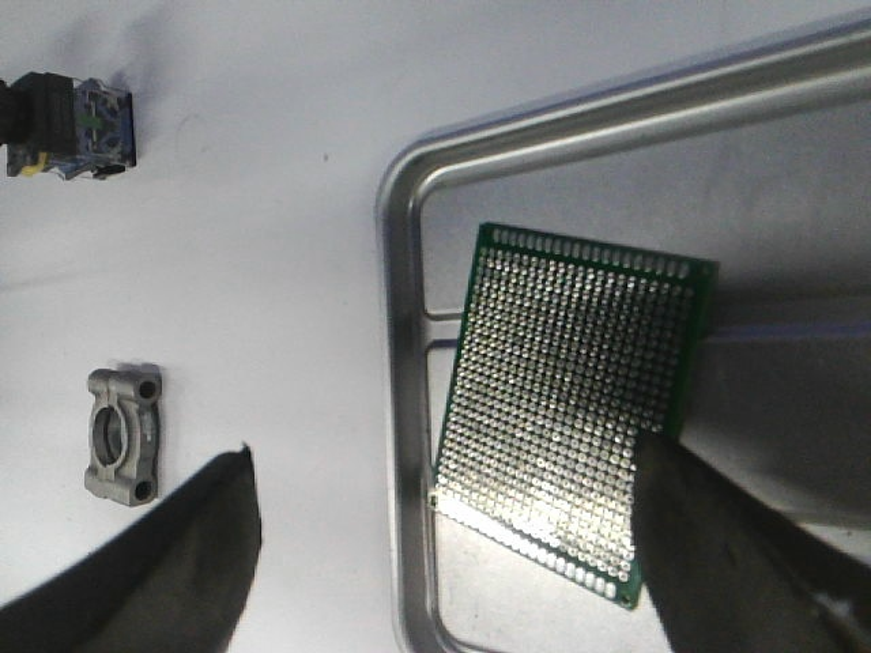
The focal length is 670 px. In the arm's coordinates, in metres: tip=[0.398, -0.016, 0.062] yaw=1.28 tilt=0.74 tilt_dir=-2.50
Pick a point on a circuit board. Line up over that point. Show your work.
Circuit board: at (581, 329)
Spot straight below the gripper: (578, 453)
Gap right in the picture ≈ 0.003 m
Gap up in the picture ≈ 0.029 m
Picture right, in the arm's axes = (cos(yaw), sin(yaw)) = (cos(1.28), sin(1.28)) = (0.287, 0.958)
Picture up, in the arm's axes = (-sin(yaw), cos(yaw)) = (-0.958, 0.287)
Move = gap right * picture right + gap up * picture up = 0.003 * (0.287, 0.958) + 0.029 * (-0.958, 0.287) = (-0.027, 0.011) m
Target = tip + move = (0.398, -0.016) + (-0.027, 0.011) = (0.371, -0.005) m
Length of the move = sqrt((-0.027)^2 + 0.011^2) = 0.029 m
Lined up before moving (within 0.02 m)? 0.029 >= 0.02, so no
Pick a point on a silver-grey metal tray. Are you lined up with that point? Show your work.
Silver-grey metal tray: at (732, 162)
Spot straight below the gripper: (578, 453)
Gap right in the picture ≈ 0.036 m
Gap up in the picture ≈ 0.063 m
Picture right, in the arm's axes = (cos(yaw), sin(yaw)) = (cos(1.28), sin(1.28)) = (0.287, 0.958)
Picture up, in the arm's axes = (-sin(yaw), cos(yaw)) = (-0.958, 0.287)
Move = gap right * picture right + gap up * picture up = 0.036 * (0.287, 0.958) + 0.063 * (-0.958, 0.287) = (-0.050, 0.053) m
Target = tip + move = (0.398, -0.016) + (-0.050, 0.053) = (0.348, 0.037) m
Length of the move = sqrt((-0.050)^2 + 0.053^2) = 0.073 m
Lined up (within 0.02 m)? 0.073 >= 0.02, so no
